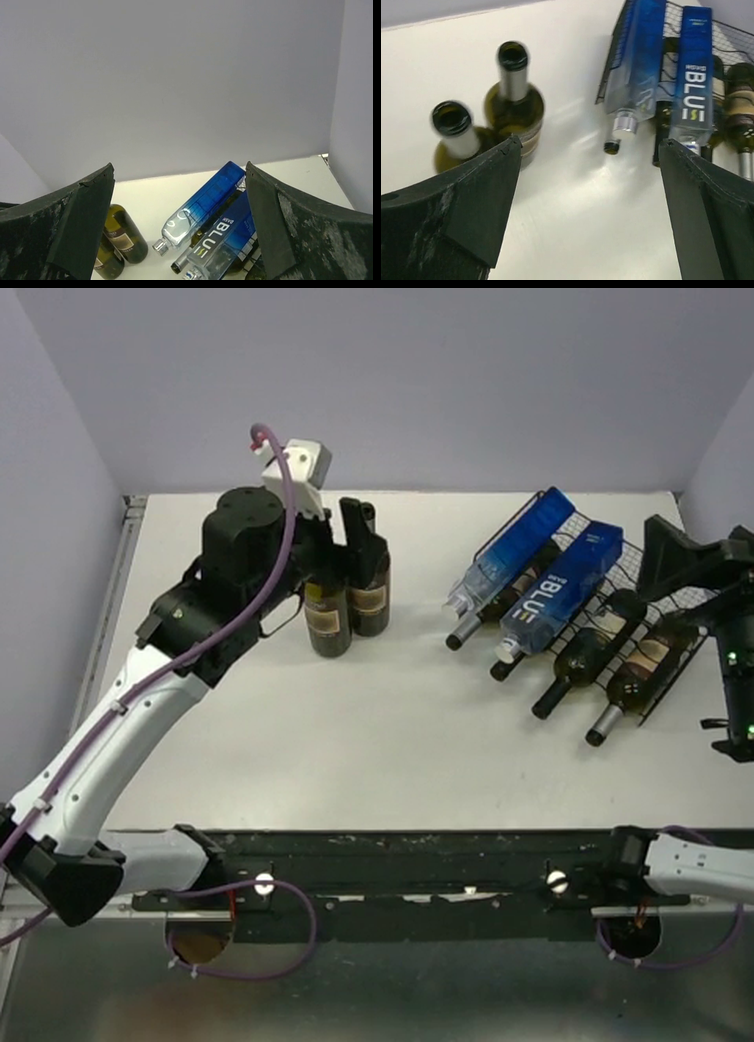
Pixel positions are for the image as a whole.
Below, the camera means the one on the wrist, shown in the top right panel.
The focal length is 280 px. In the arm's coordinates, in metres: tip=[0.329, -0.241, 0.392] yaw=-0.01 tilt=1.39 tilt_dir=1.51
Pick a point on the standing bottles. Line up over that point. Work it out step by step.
Standing bottles: pixel (517, 111)
Where the gripper would land: (538, 228)
Offset right in the picture ≈ -0.049 m
Offset up in the picture ≈ 0.101 m
Picture right, in the arm's axes = (cos(yaw), sin(yaw)) = (cos(-0.01), sin(-0.01)) = (1.000, -0.010)
Picture up, in the arm's axes = (-sin(yaw), cos(yaw)) = (0.010, 1.000)
Move = offset right × picture right + offset up × picture up = -0.049 × (1.000, -0.010) + 0.101 × (0.010, 1.000) = (-0.048, 0.101) m
Goal = tip + move = (0.329, -0.241) + (-0.048, 0.101) = (0.281, -0.140) m
Distance to move = √((-0.048)² + 0.101²) = 0.112 m
Lined up before moving (within 0.02 m)? 0.112 ≥ 0.02, so no
